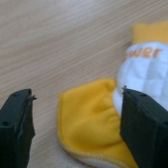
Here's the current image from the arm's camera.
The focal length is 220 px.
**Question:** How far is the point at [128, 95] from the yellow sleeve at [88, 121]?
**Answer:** 0.9 inches.

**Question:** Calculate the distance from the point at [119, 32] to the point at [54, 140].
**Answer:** 3.7 inches.

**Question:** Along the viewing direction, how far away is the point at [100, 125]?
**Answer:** 3.9 inches.

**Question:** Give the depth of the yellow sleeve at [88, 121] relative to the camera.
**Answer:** 4.0 inches.

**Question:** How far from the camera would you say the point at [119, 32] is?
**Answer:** 6.5 inches.

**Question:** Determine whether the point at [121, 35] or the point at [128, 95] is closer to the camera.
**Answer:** The point at [128, 95].

